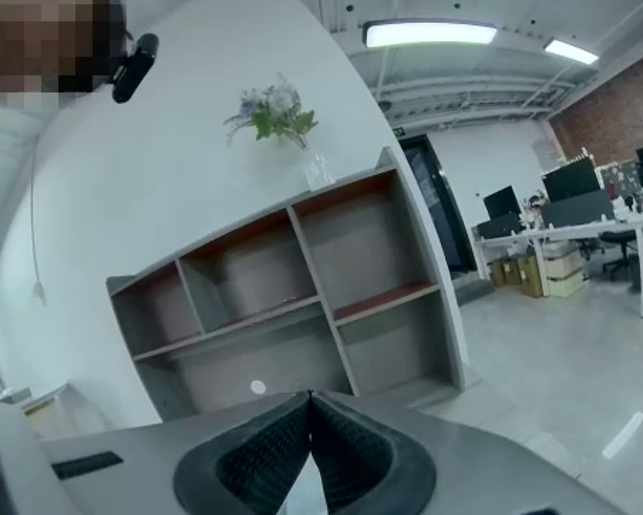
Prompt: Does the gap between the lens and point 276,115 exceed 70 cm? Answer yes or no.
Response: no

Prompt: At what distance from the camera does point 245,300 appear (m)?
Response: about 0.596 m

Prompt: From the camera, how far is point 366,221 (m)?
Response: about 0.587 m

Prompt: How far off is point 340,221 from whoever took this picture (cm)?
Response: about 59.1 cm

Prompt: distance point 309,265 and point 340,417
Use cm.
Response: about 38.9 cm

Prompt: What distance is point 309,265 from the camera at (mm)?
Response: about 458 mm

